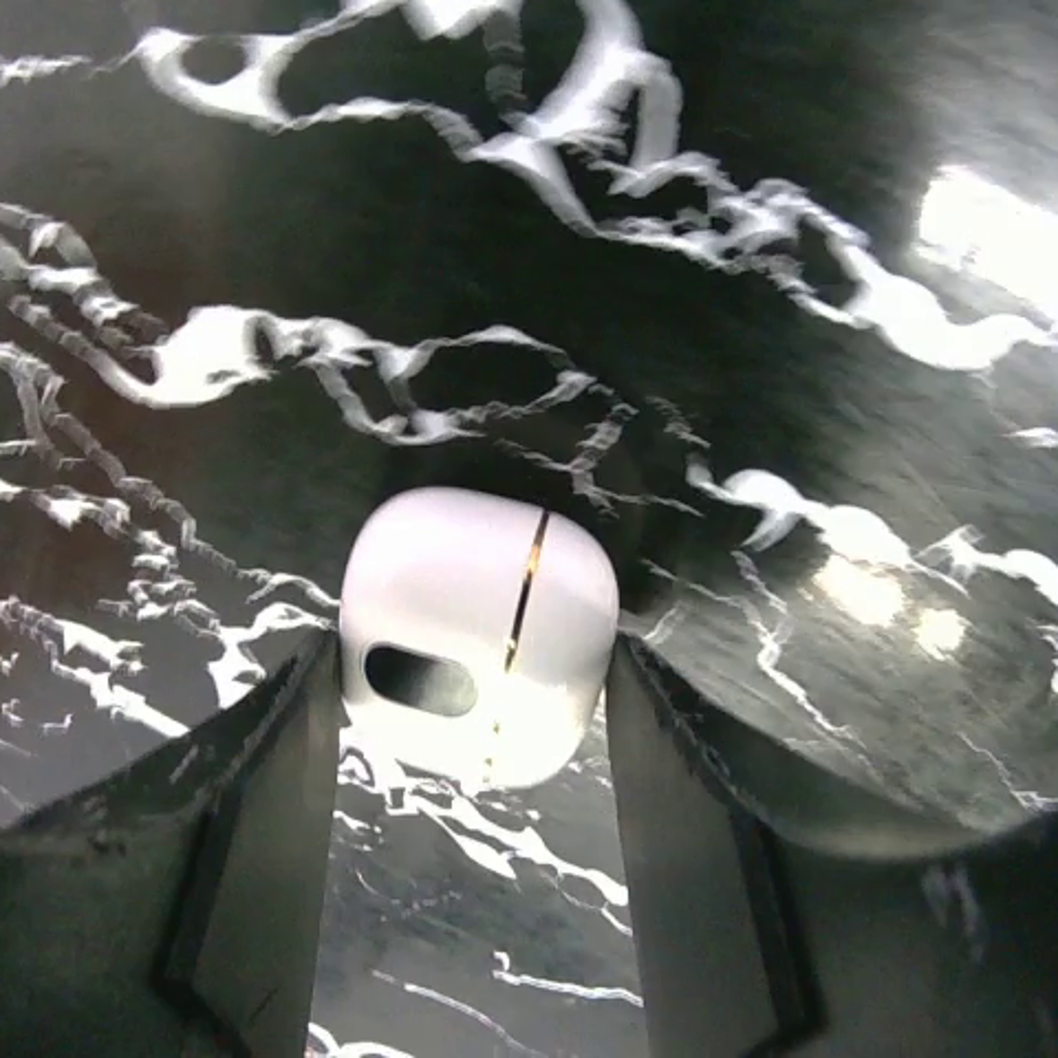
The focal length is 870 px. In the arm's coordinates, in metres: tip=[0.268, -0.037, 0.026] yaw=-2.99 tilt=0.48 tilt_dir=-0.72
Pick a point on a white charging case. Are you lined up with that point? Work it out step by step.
White charging case: at (481, 600)
Going straight down, the gripper lands at: (476, 650)
Gap right in the image ≈ 0.005 m
Gap up in the image ≈ 0.017 m
Image right, in the arm's axes = (cos(yaw), sin(yaw)) = (cos(-2.99), sin(-2.99)) = (-0.989, -0.151)
Image up, in the arm's axes = (-sin(yaw), cos(yaw)) = (0.151, -0.989)
Move = gap right * image right + gap up * image up = 0.005 * (-0.989, -0.151) + 0.017 * (0.151, -0.989) = (-0.002, -0.018) m
Goal = tip + move = (0.268, -0.037) + (-0.002, -0.018) = (0.266, -0.055) m
Length of the move = sqrt((-0.002)^2 + (-0.018)^2) = 0.018 m
Lined up (within 0.02 m)? 0.018 < 0.02, so yes
